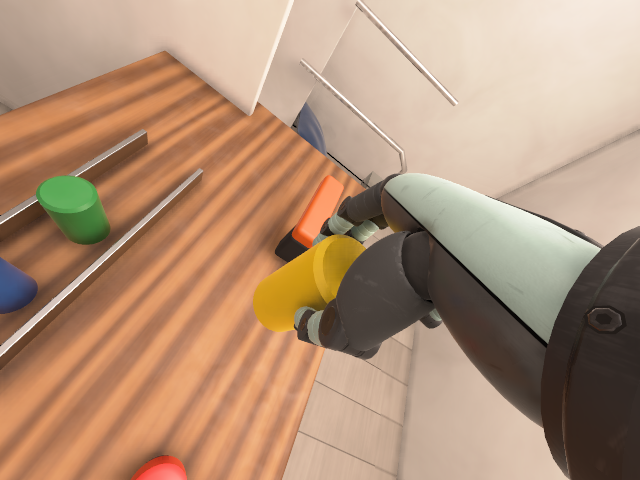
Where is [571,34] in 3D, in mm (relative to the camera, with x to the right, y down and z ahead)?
(1163, -950, 1127)

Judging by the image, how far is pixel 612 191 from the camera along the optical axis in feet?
3.995

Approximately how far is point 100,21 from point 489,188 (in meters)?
2.160

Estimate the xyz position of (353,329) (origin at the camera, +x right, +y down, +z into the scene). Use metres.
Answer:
(0.012, 0.033, 0.090)

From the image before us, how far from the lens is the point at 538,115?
1.385 meters

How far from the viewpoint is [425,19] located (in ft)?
4.120

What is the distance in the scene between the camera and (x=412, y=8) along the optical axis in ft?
4.076

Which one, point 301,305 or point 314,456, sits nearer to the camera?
point 301,305

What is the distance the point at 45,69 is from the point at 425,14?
1.619 meters

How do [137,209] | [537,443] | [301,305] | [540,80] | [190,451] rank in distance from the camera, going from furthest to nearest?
1. [540,80]
2. [537,443]
3. [137,209]
4. [190,451]
5. [301,305]

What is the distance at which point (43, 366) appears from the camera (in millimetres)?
315

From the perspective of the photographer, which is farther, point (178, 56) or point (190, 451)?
point (178, 56)

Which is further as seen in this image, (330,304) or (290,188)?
(290,188)

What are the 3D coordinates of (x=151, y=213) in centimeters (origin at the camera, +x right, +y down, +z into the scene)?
(-28.9, -4.5, 41.8)

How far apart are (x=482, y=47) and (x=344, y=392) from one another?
6.395 feet

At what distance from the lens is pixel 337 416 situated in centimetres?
124.4

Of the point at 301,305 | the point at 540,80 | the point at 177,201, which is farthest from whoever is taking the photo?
the point at 540,80

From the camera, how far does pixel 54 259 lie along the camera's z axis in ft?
1.181

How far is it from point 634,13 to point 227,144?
69.45 inches

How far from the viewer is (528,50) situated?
3.975 ft

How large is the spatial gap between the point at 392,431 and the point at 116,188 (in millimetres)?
1676

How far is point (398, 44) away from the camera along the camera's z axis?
1030 mm

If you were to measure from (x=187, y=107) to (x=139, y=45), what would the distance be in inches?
9.51
